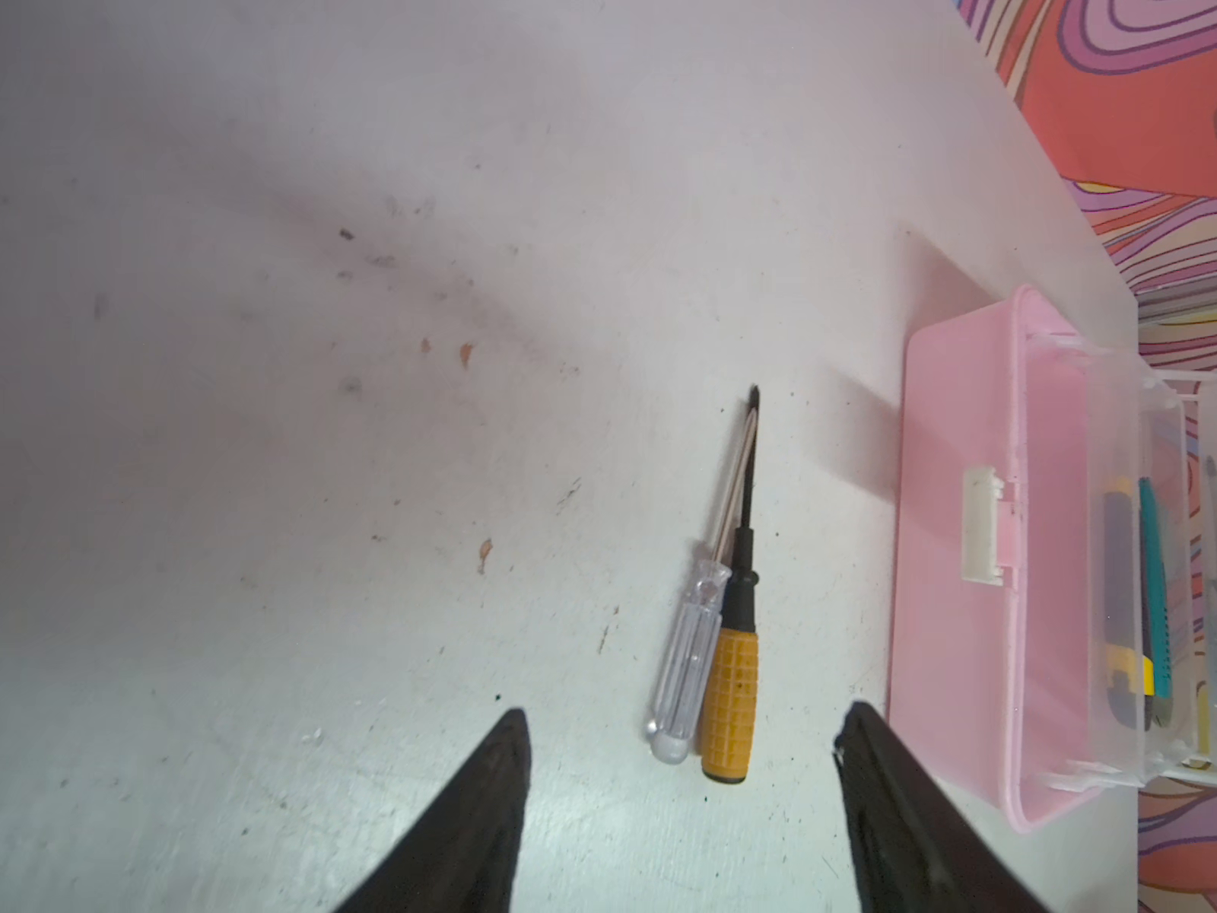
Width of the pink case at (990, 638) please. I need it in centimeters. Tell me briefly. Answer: The width of the pink case at (990, 638) is 12.3 centimeters.
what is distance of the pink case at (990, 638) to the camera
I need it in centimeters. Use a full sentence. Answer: The estimated depth of the pink case at (990, 638) from the camera is 25.9 centimeters.
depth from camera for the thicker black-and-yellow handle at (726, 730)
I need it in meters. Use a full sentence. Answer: The camera sees the thicker black-and-yellow handle at (726, 730) at a depth of 0.208 meters.
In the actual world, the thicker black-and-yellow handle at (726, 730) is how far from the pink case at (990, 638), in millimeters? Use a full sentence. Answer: Between the thicker black-and-yellow handle at (726, 730) and the pink case at (990, 638), the distance is 148 millimeters.
